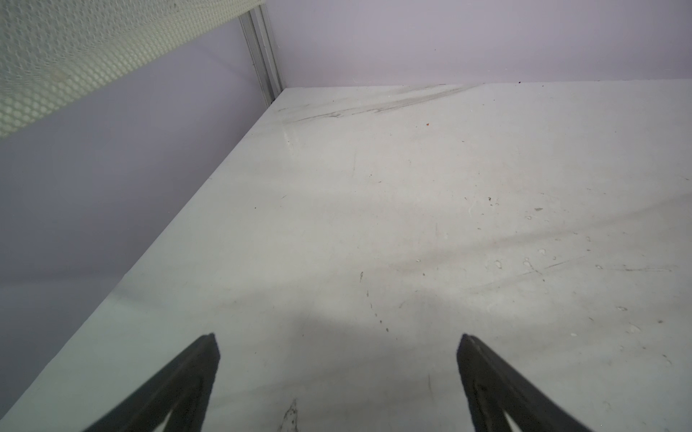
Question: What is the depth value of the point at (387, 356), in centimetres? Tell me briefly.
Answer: The range from the camera to the point at (387, 356) is 14.4 cm.

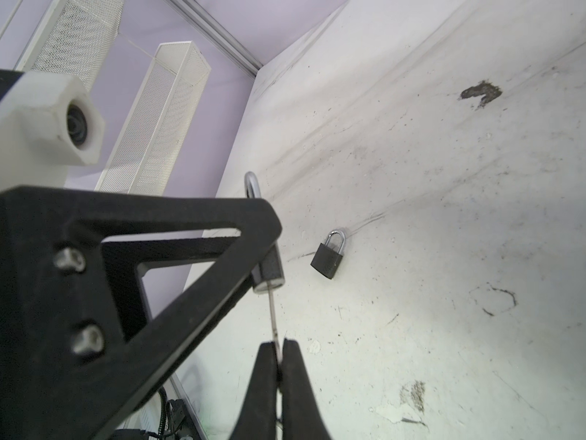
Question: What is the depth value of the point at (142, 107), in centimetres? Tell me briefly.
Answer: The range from the camera to the point at (142, 107) is 50.6 cm.

